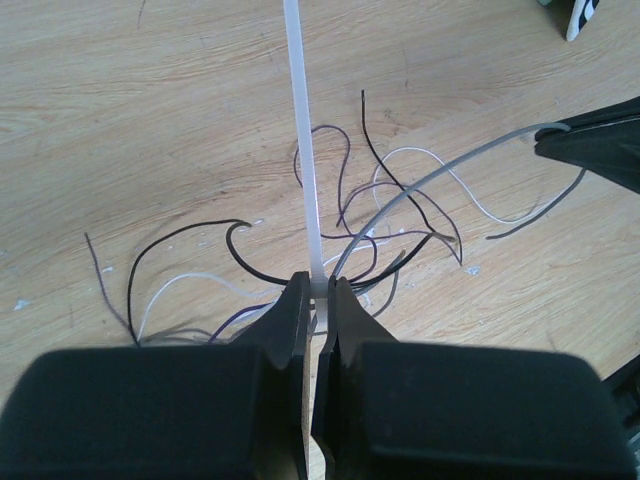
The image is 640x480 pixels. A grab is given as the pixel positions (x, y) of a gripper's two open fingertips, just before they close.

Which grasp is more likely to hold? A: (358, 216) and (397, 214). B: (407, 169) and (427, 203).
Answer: B

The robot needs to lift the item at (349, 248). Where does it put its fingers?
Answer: [[383, 193], [400, 214]]

